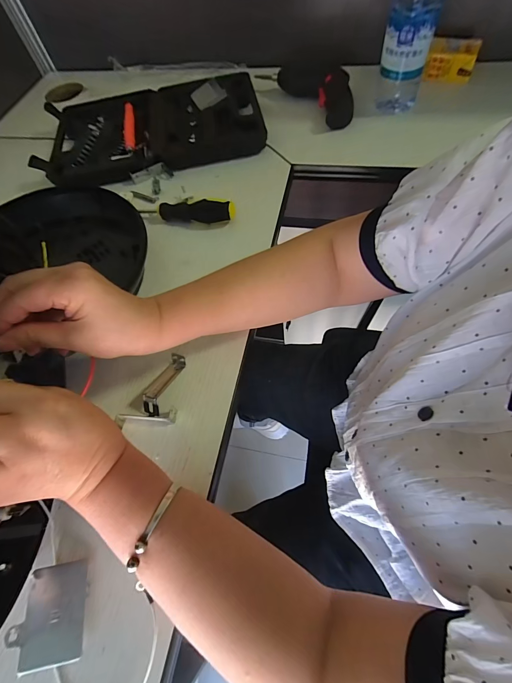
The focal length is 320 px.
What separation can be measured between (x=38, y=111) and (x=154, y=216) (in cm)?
43.2

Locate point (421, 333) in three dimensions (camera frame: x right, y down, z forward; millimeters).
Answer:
(130, -6, 253)

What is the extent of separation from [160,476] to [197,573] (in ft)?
0.23

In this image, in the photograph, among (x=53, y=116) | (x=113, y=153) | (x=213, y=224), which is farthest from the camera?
(x=53, y=116)

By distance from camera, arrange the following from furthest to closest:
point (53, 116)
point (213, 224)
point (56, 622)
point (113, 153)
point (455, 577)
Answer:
point (53, 116) → point (113, 153) → point (213, 224) → point (56, 622) → point (455, 577)

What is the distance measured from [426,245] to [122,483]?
0.29 metres

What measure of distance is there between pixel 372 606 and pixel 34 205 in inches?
22.33

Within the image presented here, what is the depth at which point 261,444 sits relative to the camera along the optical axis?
3.321 feet

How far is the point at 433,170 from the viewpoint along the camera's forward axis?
9.84 inches

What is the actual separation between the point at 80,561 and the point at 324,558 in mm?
305

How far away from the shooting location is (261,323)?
1.094ft

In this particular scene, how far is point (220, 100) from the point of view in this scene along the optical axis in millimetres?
545

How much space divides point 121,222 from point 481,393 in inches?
17.80

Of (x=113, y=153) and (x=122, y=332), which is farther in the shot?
(x=113, y=153)

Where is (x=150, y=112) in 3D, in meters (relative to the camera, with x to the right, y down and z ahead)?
(-0.188, -0.408, 0.574)

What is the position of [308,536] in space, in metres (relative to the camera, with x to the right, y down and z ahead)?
(0.073, 0.269, 0.446)

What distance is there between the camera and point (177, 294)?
11.06 inches

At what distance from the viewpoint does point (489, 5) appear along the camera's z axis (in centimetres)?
48.8

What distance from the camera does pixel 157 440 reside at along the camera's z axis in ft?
1.01

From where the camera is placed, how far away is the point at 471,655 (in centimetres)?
14.8

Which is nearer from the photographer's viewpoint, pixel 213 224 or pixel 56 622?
pixel 56 622

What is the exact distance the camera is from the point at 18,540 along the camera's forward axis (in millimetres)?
259

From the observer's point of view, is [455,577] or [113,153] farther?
[113,153]
